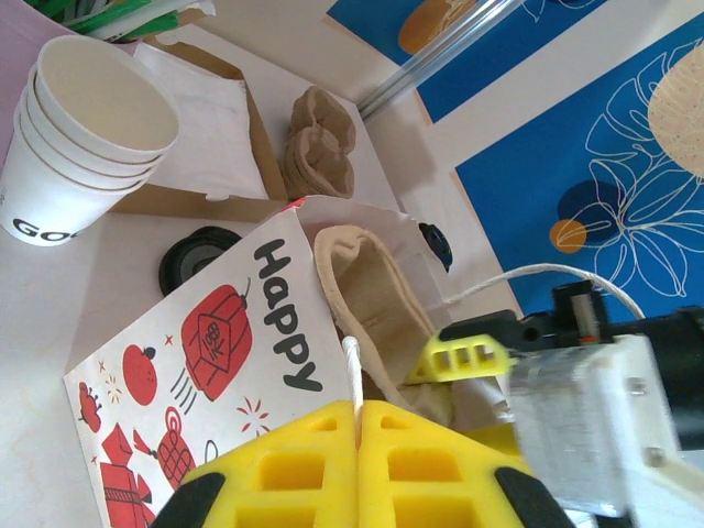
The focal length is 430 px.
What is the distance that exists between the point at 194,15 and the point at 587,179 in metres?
0.703

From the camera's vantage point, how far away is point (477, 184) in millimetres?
875

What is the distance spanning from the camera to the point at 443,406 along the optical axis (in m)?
0.223

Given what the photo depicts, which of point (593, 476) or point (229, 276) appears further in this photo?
point (229, 276)

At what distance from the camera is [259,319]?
6.88 inches

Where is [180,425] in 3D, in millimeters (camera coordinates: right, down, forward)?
(-84, 79, 210)

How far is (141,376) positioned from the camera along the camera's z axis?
23.2cm

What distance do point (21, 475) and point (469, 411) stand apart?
29.2cm

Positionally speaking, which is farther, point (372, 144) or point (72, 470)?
point (372, 144)

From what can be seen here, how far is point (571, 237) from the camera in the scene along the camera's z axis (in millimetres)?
775

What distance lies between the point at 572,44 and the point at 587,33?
2.8 centimetres

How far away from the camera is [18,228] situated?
32.8cm

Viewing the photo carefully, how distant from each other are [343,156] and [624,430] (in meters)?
0.588

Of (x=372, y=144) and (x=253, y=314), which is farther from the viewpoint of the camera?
(x=372, y=144)

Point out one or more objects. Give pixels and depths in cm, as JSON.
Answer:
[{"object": "black lid", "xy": [194, 260], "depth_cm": 43.1}]

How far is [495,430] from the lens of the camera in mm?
224

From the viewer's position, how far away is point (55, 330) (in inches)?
13.11

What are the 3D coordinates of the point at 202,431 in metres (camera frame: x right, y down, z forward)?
(-0.069, 0.078, 0.199)
